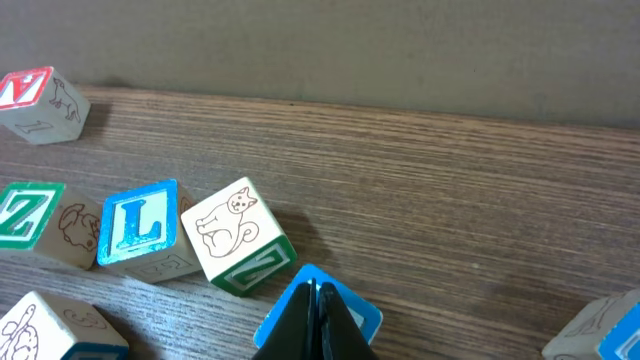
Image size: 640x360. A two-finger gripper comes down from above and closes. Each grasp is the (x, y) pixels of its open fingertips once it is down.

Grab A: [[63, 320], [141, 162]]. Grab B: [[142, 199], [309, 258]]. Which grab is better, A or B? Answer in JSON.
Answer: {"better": "B", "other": "slips"}

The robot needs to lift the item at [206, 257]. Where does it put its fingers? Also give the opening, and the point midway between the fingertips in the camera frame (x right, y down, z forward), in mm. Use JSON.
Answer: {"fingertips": [[197, 324], [221, 185]], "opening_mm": 63, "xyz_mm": [-46, 30, 142]}

